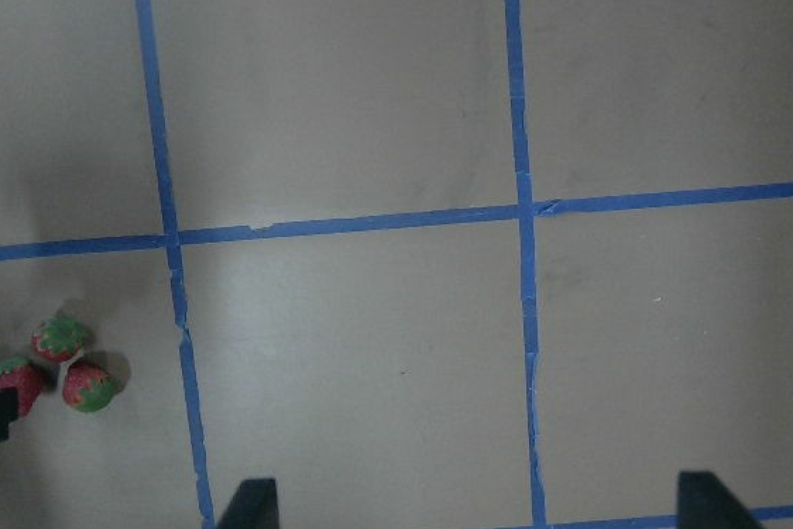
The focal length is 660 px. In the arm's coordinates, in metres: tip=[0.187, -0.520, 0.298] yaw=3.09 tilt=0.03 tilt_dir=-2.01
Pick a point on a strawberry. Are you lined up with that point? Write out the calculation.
Strawberry: at (16, 373)
Where the gripper would land: (441, 303)
Gap right in the picture ≈ -0.287 m
Gap up in the picture ≈ -0.038 m
Picture right, in the arm's axes = (cos(yaw), sin(yaw)) = (cos(3.09), sin(3.09)) = (-0.999, 0.052)
Picture up, in the arm's axes = (-sin(yaw), cos(yaw)) = (-0.052, -0.999)
Move = gap right × picture right + gap up × picture up = -0.287 × (-0.999, 0.052) + (-0.038) × (-0.052, -0.999) = (0.289, 0.023) m
Goal = tip + move = (0.187, -0.520) + (0.289, 0.023) = (0.476, -0.497) m
Distance to move = √(0.289² + 0.023²) = 0.290 m
Lined up (within 0.02 m)? 0.290 ≥ 0.02, so no
